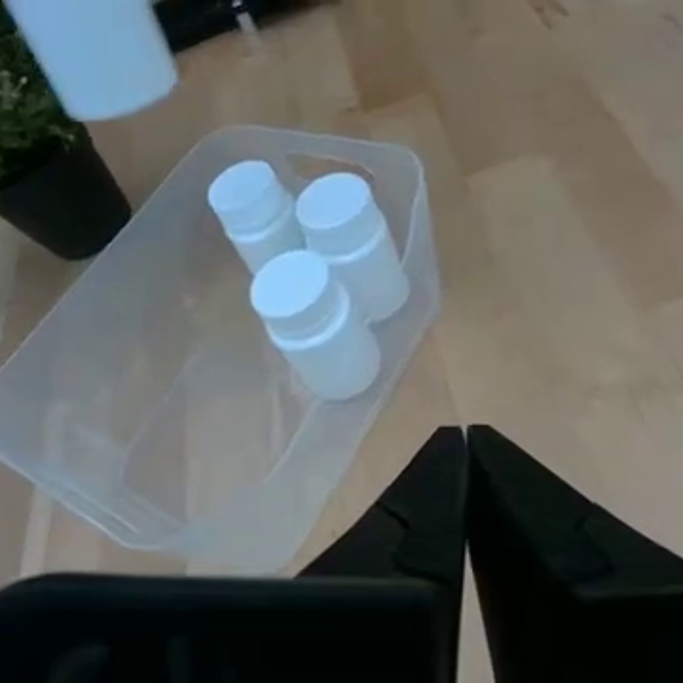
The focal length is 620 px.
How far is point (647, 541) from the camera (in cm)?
6.5
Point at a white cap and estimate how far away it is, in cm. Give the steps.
Pixel: (249, 196)
Edge pixels: (218, 216), (275, 178)
Apparent span = √((275 − 218)² + (216 − 178)²) = 69 px
Real span ≈ 3.4 cm
Distance from the camera = focal length × real span ÷ apparent span = 620 × 3.4 ÷ 69 = 30.6 cm
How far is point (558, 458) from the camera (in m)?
0.260
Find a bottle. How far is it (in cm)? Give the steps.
Pixel: (340, 219)
Edge pixels: (320, 179), (388, 316)
Apparent span = √((388 − 320)² + (316 − 179)²) = 153 px
Real span ≈ 7.3 cm
Distance from the camera = focal length × real span ÷ apparent span = 620 × 7.3 ÷ 153 = 29.6 cm
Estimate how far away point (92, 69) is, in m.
0.196
